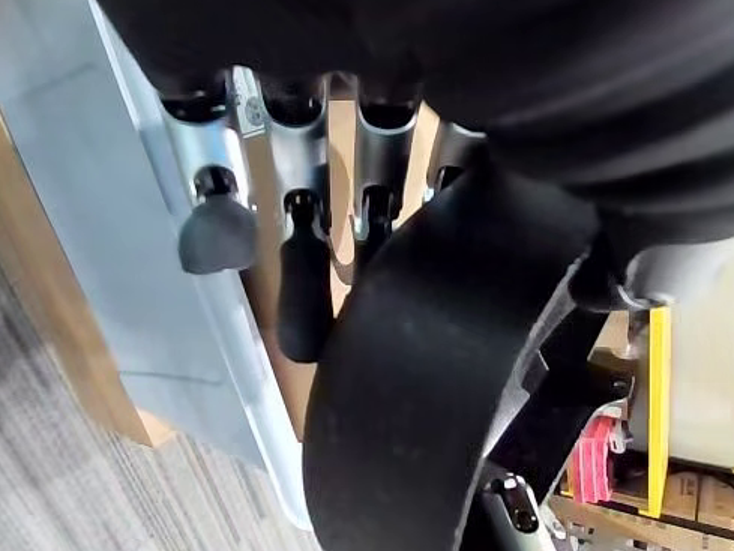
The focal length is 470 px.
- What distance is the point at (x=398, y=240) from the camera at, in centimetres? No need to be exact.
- 11 centimetres
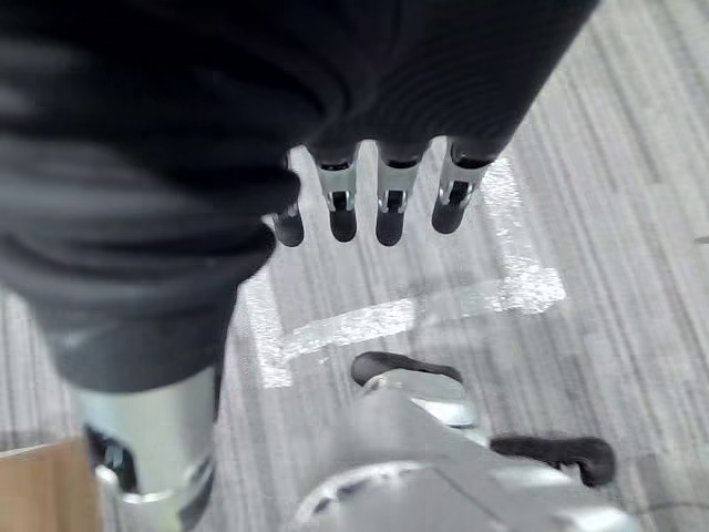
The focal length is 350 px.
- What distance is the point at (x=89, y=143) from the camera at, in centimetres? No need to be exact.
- 4 centimetres
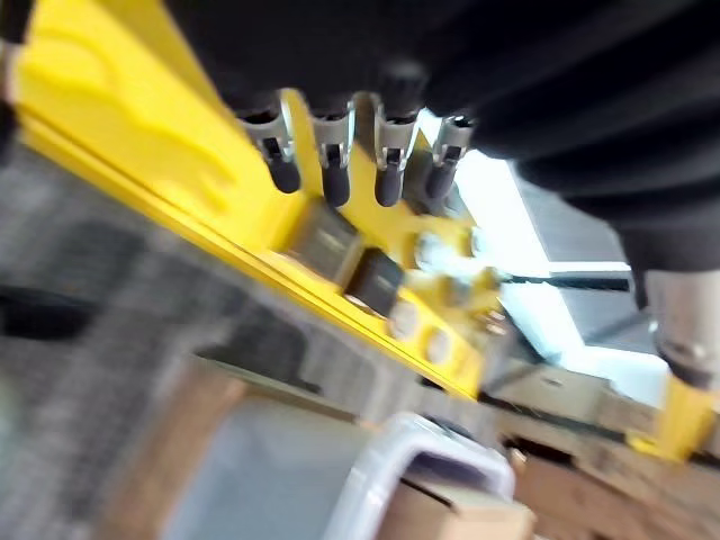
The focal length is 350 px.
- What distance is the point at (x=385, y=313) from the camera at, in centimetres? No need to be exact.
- 62 centimetres
